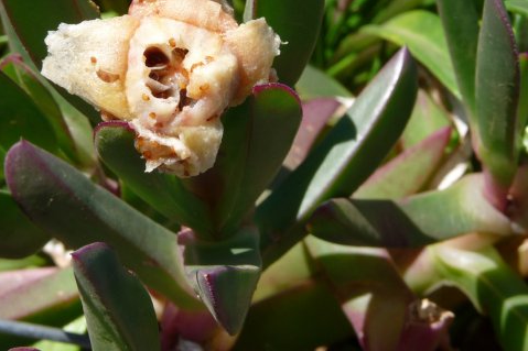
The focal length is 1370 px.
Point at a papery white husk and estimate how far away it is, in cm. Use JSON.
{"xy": [168, 64], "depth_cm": 16.6}
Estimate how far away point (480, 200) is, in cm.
21.9
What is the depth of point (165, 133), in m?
0.166
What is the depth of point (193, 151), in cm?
16.6
